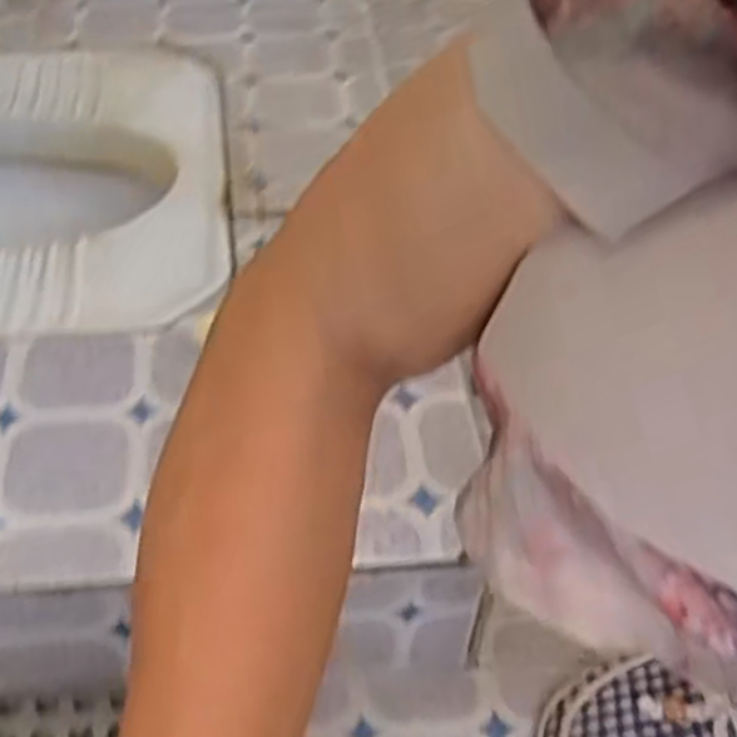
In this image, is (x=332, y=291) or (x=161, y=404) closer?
(x=332, y=291)

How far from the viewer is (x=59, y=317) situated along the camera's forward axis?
1.959 feet

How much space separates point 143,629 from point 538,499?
5.00 inches

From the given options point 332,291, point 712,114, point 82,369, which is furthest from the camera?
point 82,369

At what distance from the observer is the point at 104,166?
81.1 centimetres

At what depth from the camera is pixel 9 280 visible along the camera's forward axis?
63.1 cm

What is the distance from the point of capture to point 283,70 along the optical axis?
2.767 feet

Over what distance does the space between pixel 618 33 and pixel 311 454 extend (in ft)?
0.543

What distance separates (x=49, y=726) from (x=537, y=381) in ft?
1.254

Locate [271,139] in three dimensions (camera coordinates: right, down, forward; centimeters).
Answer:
(-7.7, -17.8, 75.9)

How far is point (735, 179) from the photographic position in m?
0.206

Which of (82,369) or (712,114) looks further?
(82,369)

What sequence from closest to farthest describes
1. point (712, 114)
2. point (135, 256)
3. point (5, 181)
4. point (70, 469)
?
point (712, 114) < point (70, 469) < point (135, 256) < point (5, 181)

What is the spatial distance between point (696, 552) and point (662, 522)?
14 millimetres

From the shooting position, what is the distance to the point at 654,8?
0.649ft

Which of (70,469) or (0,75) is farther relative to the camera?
(0,75)

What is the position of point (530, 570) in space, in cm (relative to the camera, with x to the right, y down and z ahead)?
(4.5, 5.7, 27.1)

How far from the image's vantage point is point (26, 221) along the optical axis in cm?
83.5

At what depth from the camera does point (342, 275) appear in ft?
0.981

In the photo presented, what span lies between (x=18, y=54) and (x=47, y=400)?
1.487ft

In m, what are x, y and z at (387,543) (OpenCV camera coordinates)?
(0.009, 0.089, 0.484)

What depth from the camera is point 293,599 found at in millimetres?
311

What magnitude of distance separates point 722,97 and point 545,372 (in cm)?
7.5
